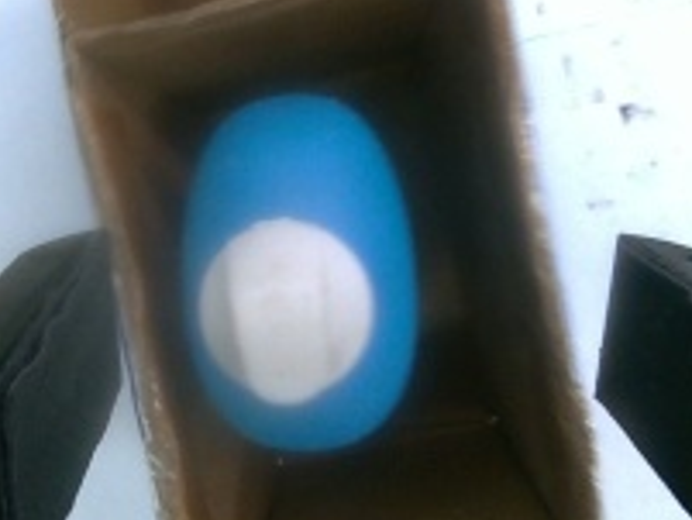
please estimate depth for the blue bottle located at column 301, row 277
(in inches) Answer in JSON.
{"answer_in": 5.5}
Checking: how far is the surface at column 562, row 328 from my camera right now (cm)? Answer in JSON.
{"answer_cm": 16.9}
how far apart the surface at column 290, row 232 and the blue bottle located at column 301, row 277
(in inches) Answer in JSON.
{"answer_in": 0.4}
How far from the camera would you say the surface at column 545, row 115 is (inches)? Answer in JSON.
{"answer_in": 13.0}
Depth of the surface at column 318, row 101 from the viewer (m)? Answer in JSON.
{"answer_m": 0.183}
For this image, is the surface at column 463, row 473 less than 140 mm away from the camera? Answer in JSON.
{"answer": false}
